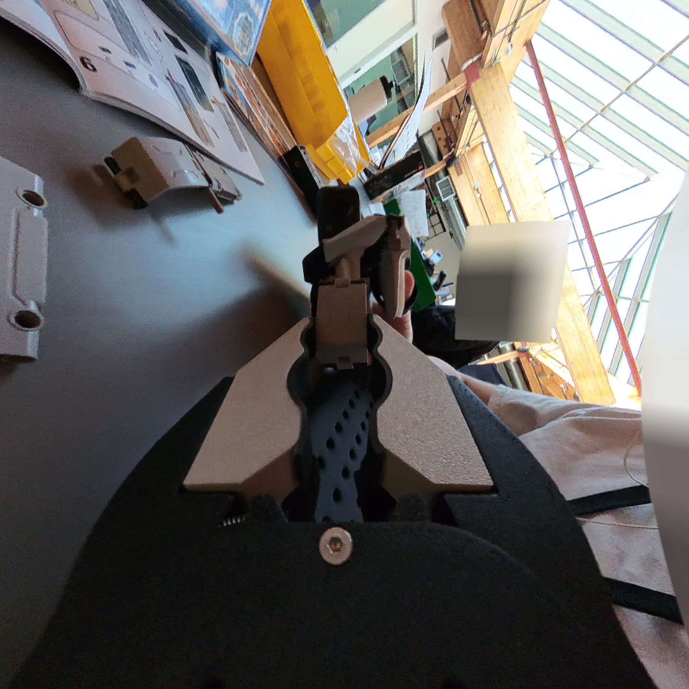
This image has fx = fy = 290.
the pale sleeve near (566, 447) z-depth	304 millimetres
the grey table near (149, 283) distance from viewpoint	141 millimetres
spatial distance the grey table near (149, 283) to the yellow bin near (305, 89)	544 millimetres
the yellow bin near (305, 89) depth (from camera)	498 millimetres
